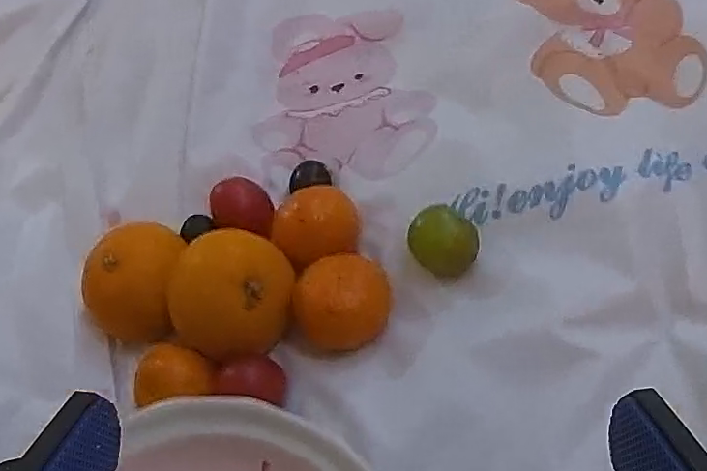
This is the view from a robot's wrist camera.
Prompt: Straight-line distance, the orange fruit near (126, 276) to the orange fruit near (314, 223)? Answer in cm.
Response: 9.7

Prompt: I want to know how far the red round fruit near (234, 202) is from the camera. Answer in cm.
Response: 31.0

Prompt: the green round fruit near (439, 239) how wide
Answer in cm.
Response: 3.4

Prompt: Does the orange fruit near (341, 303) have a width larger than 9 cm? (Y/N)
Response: N

